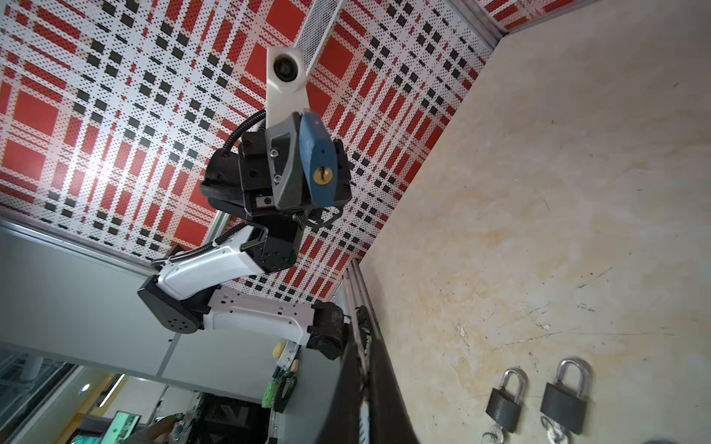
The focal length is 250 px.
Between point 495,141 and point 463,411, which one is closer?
point 463,411

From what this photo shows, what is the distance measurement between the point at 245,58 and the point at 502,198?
64.7 centimetres

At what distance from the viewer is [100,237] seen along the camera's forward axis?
67.4 cm

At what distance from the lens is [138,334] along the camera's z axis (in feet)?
2.596

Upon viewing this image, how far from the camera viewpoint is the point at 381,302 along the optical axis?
0.601 metres

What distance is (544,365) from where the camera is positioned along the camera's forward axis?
0.277m

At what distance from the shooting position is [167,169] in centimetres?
65.3

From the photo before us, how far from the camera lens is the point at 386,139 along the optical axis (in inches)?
29.22

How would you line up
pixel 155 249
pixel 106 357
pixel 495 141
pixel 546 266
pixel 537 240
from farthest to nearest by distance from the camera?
1. pixel 106 357
2. pixel 155 249
3. pixel 495 141
4. pixel 537 240
5. pixel 546 266

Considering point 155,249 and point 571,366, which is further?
point 155,249

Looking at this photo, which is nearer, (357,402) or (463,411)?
(357,402)

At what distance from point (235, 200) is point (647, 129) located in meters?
0.490

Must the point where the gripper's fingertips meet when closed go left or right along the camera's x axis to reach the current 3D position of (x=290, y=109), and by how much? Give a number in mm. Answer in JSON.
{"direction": "left", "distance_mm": 67}

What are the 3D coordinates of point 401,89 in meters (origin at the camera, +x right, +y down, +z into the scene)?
(0.116, -0.338, 0.705)

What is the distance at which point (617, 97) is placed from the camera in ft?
1.097

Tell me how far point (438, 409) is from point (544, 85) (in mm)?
543

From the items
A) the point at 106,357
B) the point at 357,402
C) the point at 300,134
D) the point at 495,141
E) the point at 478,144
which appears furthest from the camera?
the point at 106,357

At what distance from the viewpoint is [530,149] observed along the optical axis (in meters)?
0.418

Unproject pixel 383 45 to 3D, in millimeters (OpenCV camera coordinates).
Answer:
(60, -427, 662)

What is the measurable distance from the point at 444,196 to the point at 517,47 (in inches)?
14.31

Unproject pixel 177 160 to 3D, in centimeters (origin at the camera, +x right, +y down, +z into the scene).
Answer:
(-48.0, -13.9, 65.2)

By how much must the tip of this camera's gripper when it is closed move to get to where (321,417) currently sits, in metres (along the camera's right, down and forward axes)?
(-0.094, 0.404, 0.507)

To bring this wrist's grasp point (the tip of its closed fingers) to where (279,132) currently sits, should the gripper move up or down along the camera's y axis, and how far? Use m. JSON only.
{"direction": "up", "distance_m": 0.112}

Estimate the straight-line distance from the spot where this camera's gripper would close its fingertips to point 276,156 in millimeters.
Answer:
166

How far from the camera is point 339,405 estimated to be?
0.214 feet

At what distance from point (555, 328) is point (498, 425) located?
0.404 feet

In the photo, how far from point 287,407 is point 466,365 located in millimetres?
686
